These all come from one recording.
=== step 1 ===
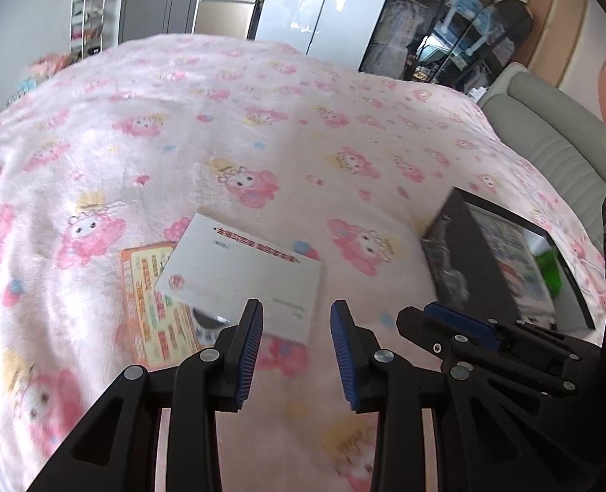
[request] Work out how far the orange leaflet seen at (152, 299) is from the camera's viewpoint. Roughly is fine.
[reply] It's about 7 inches away.
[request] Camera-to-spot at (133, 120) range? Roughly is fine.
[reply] 13 inches or so.
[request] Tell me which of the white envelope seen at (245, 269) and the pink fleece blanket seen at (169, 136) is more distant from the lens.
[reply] I'd go with the pink fleece blanket.
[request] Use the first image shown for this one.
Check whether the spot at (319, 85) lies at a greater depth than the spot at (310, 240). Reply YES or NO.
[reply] YES
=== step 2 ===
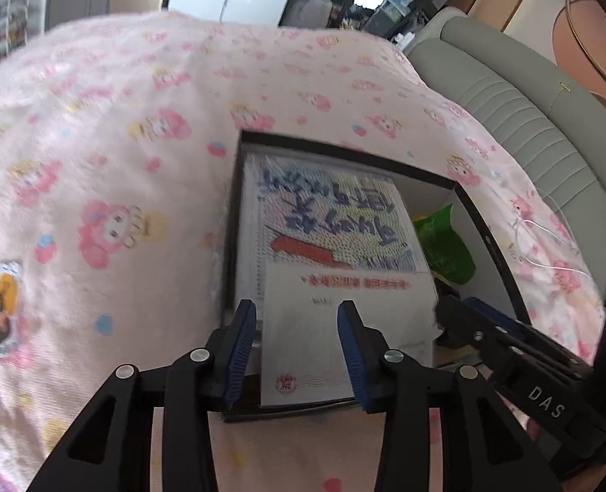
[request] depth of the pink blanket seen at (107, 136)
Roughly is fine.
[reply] I'd estimate 10 inches.
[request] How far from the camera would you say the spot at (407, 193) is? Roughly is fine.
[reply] That's 12 inches.
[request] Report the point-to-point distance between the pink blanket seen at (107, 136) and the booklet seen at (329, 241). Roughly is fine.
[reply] Best guess: 13 inches.
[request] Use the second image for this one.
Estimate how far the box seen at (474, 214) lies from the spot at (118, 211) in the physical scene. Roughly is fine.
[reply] 17 inches or so.
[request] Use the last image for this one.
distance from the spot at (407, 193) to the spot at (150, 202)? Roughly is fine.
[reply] The distance is about 12 inches.
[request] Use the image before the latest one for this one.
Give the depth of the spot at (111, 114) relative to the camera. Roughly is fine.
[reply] Looks like 12 inches.
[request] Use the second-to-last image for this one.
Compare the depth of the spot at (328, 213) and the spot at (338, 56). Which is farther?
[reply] The spot at (338, 56) sits farther back.
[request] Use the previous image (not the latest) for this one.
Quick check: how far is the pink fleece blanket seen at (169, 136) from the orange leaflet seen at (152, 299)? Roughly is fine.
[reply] Estimated: 10 inches.
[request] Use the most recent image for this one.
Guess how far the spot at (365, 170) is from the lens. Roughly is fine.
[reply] 11 inches, roughly.
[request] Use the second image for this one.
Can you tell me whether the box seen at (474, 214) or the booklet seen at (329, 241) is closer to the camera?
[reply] Pretty sure it's the booklet.
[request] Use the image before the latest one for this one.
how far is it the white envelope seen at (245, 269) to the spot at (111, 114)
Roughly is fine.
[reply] Roughly 15 inches.
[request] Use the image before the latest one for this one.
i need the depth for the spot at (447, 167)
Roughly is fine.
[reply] That's 22 inches.
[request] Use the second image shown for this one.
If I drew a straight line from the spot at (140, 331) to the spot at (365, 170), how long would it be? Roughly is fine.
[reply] ~11 inches
